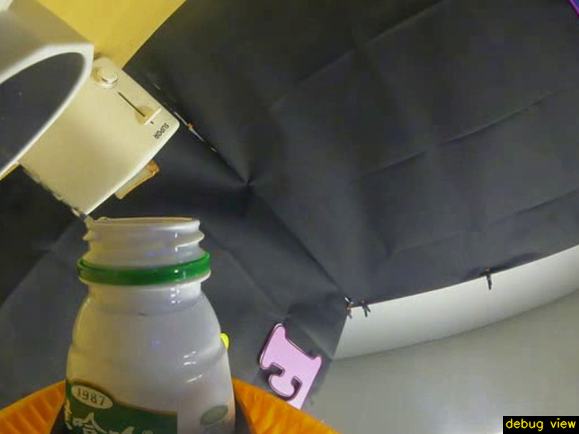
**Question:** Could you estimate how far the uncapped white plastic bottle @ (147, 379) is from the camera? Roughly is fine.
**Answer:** approx. 79 millimetres

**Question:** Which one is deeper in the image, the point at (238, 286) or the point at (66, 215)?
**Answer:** the point at (238, 286)

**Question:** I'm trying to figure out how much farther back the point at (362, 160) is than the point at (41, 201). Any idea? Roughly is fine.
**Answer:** approx. 440 millimetres

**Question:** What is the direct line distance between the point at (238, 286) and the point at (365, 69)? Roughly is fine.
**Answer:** approx. 887 millimetres

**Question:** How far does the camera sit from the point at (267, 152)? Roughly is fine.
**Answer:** approx. 1217 millimetres

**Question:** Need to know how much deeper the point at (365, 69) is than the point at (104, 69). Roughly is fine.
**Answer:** approx. 447 millimetres

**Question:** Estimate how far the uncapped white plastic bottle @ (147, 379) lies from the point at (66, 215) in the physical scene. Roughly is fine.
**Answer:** approx. 864 millimetres

